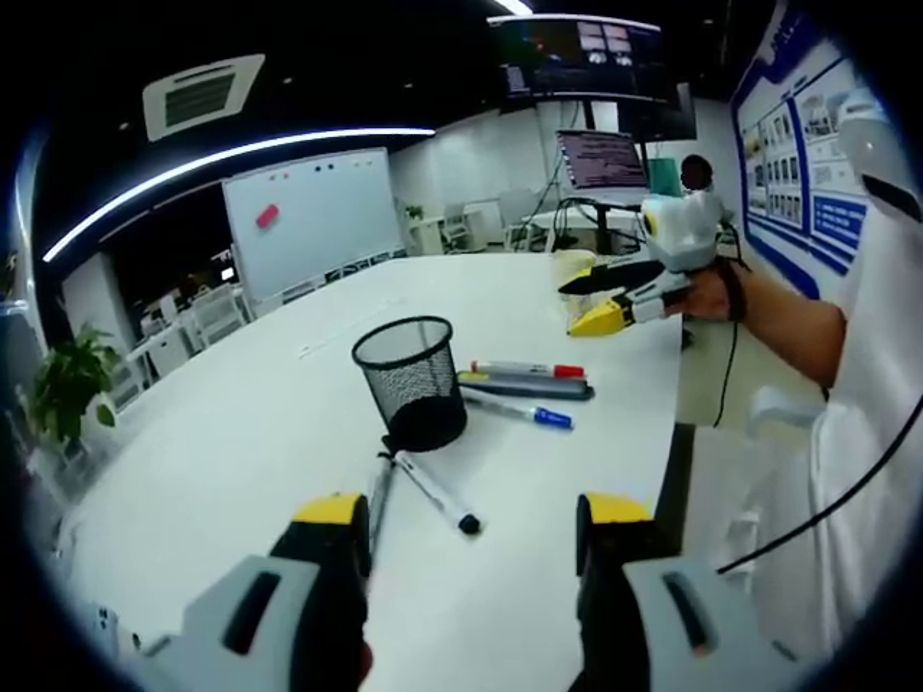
1. How wide should I open the fingers to get around the pen holder (m)?
0.071 m
2. Need the farther of the whiteboard located at (335, 216) and the blue-capped marker located at (485, 400) from the camera.
the whiteboard
3. What's your best estimate of how long the pen holder is (m)?
0.126 m
4. Along the viewing direction, how far away is the pen holder (m)?
0.238 m
